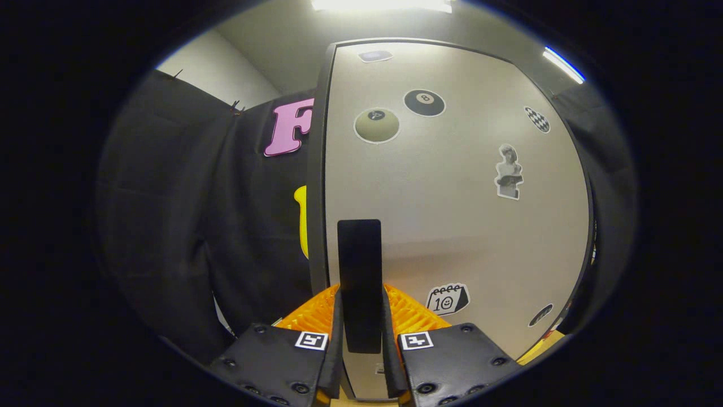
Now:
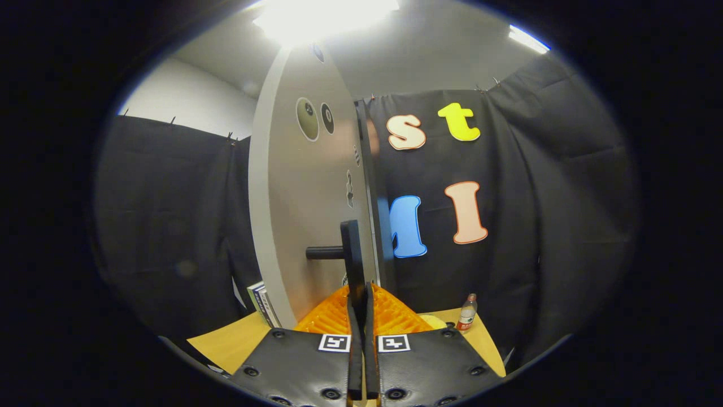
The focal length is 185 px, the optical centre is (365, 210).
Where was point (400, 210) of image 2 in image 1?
hidden
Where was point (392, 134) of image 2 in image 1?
hidden
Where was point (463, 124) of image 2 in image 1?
hidden
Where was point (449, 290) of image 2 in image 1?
hidden
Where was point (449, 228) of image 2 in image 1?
hidden
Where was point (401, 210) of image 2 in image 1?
hidden
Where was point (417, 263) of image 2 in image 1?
hidden
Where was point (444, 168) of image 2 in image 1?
hidden
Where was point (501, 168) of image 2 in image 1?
hidden
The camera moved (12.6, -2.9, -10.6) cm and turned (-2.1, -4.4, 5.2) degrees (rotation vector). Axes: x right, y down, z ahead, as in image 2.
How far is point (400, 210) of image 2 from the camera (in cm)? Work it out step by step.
Match in image 1: hidden, so can't triangulate
Depth ≈ 87.2 cm
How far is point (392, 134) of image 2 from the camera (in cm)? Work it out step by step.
Match in image 1: hidden, so can't triangulate
Depth ≈ 88.3 cm
